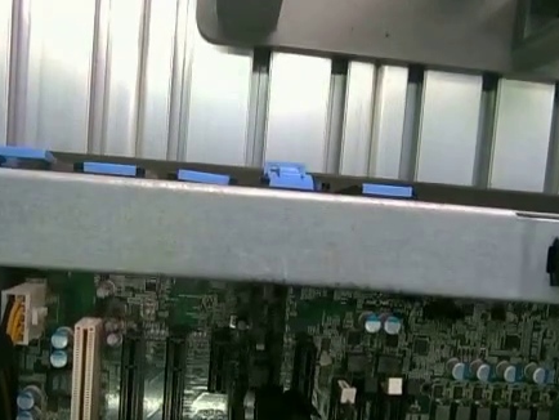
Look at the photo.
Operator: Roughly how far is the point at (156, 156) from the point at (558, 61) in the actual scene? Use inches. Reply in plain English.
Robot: Straight-line distance, the point at (156, 156) to the point at (558, 61): 8.3 inches.
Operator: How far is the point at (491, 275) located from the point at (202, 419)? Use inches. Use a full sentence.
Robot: The segment joining the point at (491, 275) and the point at (202, 419) has a length of 7.3 inches.
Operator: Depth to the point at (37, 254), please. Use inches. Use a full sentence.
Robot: The distance between the lens and the point at (37, 254) is 3.4 inches.
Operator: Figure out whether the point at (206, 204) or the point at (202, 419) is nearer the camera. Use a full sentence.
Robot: Between the point at (202, 419) and the point at (206, 204), the one closer to the camera is the point at (206, 204).
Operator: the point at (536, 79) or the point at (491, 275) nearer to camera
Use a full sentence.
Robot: The point at (536, 79) and the point at (491, 275) differ in depth, and the closer of them is the point at (491, 275).
